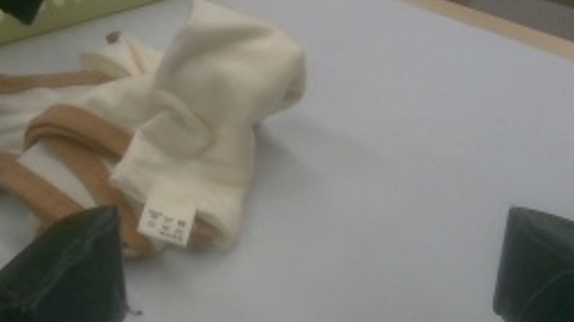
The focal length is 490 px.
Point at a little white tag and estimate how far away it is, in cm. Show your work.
Pixel: (167, 217)
Edge pixels: (142, 210), (192, 223)
Size in the image = √((192 - 142)² + (223 - 210)²) = 52 px
Actual size ≈ 2.0 cm
Depth = focal length × actual size / size in the image = 490 × 2.0 / 52 = 18.8 cm
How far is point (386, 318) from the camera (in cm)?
18.7
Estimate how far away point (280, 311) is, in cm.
18.8
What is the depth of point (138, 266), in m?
0.20
